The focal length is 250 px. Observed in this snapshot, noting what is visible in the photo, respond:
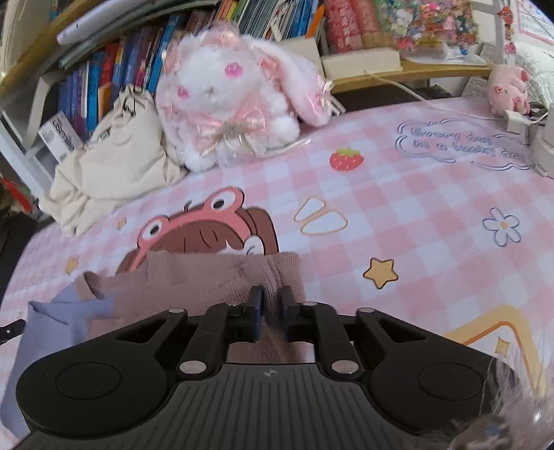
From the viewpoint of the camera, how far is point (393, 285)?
0.531 feet

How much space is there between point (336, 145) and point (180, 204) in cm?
19.7

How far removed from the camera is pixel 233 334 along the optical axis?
9.0cm

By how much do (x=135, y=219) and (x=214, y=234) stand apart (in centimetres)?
14.4

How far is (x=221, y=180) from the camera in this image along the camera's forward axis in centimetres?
30.4

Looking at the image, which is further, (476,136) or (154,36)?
(154,36)

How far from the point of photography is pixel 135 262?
0.260m

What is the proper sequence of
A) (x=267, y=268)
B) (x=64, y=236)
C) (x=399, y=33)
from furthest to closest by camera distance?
(x=64, y=236), (x=399, y=33), (x=267, y=268)

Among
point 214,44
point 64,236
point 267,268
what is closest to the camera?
point 267,268

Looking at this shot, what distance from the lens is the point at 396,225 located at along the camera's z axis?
0.191m

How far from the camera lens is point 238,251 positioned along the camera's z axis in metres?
0.225

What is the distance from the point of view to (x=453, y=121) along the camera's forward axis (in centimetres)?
25.2

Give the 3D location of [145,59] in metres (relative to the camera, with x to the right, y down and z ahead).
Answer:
(-0.195, -0.274, 0.312)

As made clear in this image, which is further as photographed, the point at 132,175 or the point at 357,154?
the point at 132,175

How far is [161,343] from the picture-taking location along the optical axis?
64mm

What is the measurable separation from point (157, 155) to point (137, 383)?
1.092 feet

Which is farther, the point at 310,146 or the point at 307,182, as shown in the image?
the point at 310,146

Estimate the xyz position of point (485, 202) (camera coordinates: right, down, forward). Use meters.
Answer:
(0.197, -0.026, 0.171)

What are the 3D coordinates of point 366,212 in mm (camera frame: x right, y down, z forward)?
(84, -16, 208)

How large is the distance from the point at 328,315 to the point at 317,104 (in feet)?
0.844

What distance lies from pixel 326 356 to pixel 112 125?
1.487 feet

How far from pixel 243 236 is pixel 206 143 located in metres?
0.136

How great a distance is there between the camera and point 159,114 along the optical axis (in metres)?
0.287
